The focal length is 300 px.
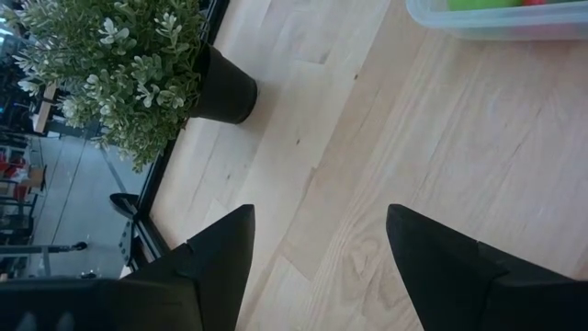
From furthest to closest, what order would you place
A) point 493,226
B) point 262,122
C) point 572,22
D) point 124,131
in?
point 262,122
point 124,131
point 493,226
point 572,22

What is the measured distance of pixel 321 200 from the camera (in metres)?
0.274

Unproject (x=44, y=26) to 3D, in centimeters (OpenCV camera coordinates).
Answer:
(-19.0, -10.7, 22.2)

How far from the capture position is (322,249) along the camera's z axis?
0.263 m

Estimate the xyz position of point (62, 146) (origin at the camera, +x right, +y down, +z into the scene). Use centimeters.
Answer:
(-359.5, -34.3, 453.3)

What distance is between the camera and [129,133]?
0.267 meters

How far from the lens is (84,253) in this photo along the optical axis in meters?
3.227

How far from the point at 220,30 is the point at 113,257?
2863mm

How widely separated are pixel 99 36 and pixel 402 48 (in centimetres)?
24.5

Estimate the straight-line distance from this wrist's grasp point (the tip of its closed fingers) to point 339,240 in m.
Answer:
0.152

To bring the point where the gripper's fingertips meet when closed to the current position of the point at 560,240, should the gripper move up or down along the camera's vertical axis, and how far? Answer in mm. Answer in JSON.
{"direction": "down", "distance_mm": 20}

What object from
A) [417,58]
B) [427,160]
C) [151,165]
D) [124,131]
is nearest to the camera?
[427,160]

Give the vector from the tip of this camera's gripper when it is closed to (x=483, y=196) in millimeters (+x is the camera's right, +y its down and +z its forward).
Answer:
(110, -2, 79)

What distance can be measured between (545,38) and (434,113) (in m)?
0.074

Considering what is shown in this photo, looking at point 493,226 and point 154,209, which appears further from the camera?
point 154,209

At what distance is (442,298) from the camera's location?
7.3cm

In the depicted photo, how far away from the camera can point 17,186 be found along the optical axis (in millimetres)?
3737

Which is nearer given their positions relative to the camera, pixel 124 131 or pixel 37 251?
pixel 124 131

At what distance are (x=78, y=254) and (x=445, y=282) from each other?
167.01 inches

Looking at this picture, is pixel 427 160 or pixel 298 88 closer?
pixel 427 160

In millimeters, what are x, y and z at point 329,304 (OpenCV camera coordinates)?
(28, 113, 247)

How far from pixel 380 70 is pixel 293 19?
0.500 ft

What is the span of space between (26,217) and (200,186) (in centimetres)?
479.0

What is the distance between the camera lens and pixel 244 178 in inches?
14.01

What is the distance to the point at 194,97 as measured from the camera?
28.9 centimetres

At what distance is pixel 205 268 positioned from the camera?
63 mm

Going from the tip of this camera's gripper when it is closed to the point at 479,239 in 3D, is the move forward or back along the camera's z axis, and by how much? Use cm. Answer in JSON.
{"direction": "forward", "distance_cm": 7.6}
